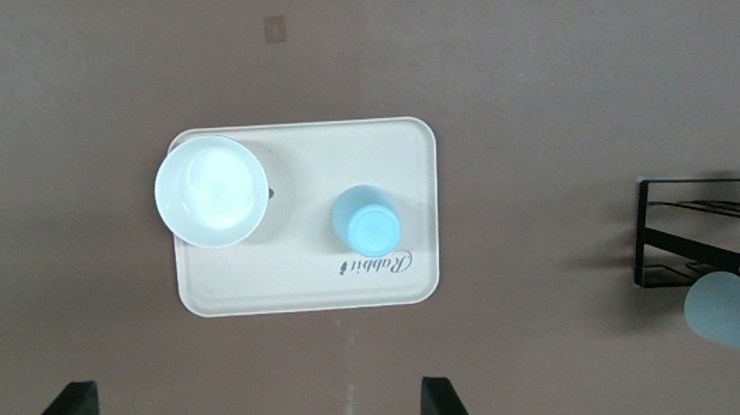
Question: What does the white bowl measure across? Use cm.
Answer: 11.9

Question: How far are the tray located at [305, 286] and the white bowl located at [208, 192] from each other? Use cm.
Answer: 16.1

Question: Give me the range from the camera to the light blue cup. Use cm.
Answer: 55.0

